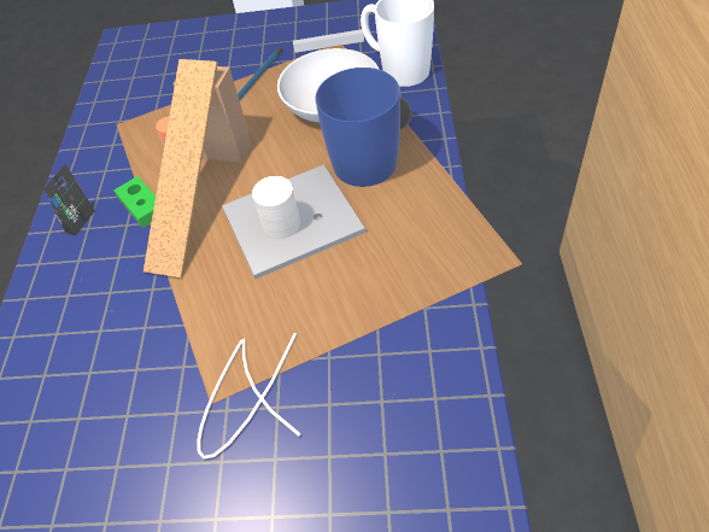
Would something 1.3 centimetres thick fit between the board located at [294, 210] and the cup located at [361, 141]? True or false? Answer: False.
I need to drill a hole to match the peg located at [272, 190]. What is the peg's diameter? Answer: About 4.3 centimetres.
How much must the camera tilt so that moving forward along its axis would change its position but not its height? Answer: About 53 deg.
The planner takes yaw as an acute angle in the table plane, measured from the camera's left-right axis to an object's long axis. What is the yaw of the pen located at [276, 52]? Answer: About 63 deg.
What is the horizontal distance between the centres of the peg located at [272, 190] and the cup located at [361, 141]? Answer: About 13.4 centimetres.
